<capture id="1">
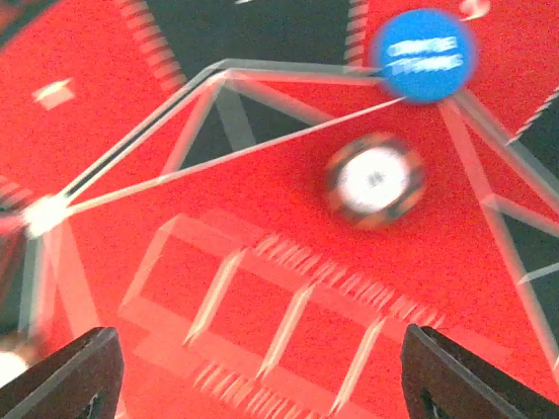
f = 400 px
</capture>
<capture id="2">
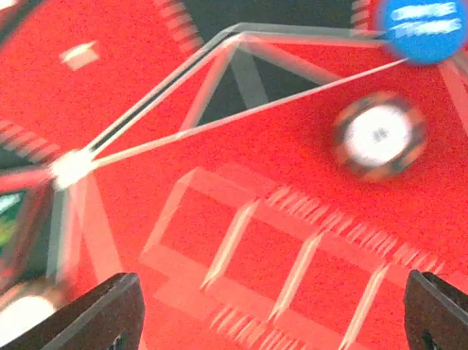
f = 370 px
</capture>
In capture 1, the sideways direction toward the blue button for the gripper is right.
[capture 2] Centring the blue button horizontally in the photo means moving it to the left.
